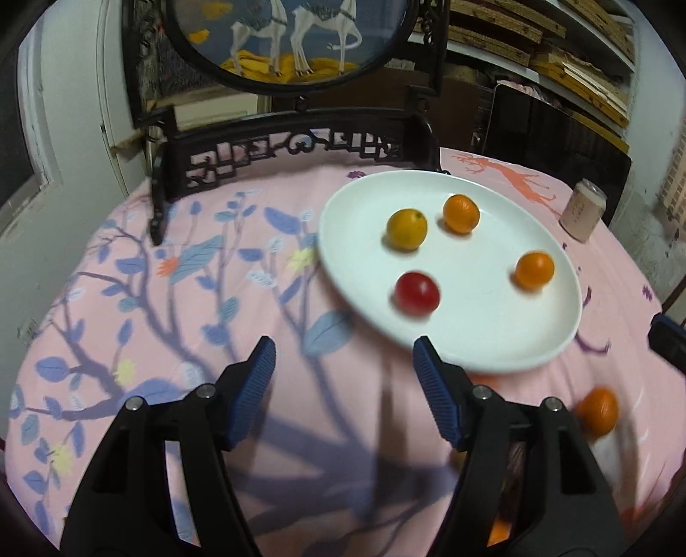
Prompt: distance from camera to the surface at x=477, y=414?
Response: 65 mm from the camera.

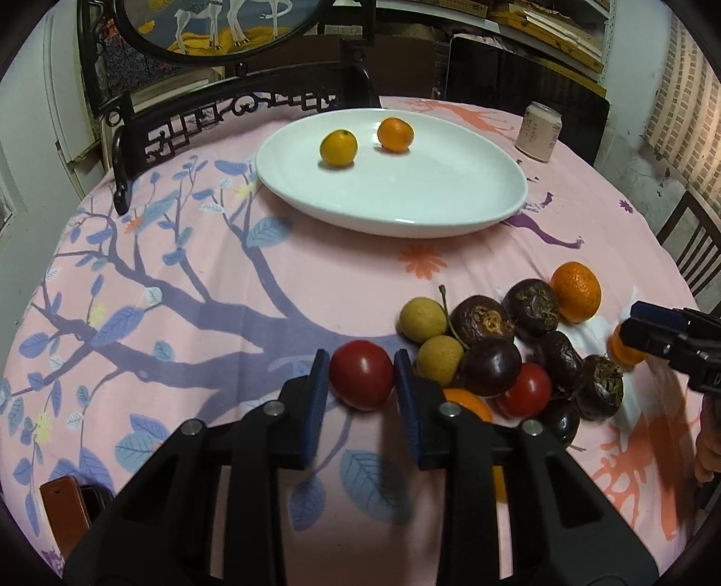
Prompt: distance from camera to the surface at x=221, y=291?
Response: 161 mm from the camera.

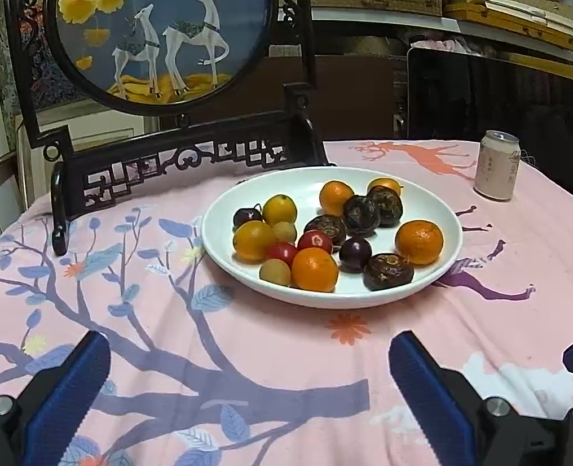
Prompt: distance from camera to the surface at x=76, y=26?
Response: 298 mm from the camera.

